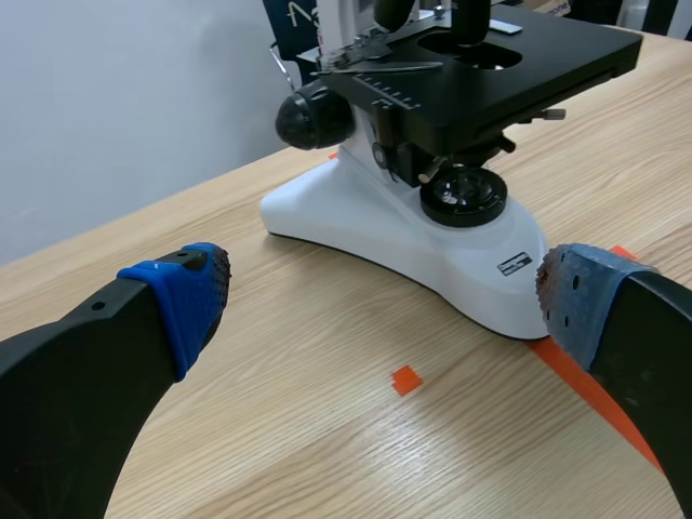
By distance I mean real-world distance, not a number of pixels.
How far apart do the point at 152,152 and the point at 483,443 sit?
125.4cm

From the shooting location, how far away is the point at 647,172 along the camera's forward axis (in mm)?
425

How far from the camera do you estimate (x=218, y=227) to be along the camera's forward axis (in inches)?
18.79

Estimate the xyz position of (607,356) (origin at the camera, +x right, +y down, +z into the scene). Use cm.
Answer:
(5.7, 2.0, 9.3)

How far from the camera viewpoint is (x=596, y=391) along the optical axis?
27.7 cm

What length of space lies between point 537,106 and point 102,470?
229 millimetres

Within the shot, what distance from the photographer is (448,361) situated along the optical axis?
1.024ft

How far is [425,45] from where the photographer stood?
27.1 centimetres

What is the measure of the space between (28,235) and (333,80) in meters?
1.197

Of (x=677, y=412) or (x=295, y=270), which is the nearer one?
(x=677, y=412)

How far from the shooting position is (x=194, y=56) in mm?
1196

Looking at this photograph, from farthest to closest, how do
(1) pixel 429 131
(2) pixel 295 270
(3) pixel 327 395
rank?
1. (2) pixel 295 270
2. (3) pixel 327 395
3. (1) pixel 429 131

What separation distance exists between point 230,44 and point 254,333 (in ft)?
3.872

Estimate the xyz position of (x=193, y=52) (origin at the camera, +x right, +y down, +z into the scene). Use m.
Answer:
(-0.441, -0.606, 1.187)

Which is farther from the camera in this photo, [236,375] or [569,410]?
[236,375]

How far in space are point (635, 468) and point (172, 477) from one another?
0.290m

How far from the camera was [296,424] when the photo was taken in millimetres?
298

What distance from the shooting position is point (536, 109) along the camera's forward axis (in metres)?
0.214

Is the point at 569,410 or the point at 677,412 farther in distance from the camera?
the point at 569,410

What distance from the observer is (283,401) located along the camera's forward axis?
31.2 centimetres

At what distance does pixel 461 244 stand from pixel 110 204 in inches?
47.74

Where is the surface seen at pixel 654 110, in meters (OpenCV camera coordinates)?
(0.363, -0.186, 0.501)

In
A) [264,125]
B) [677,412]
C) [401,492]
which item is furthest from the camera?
[264,125]
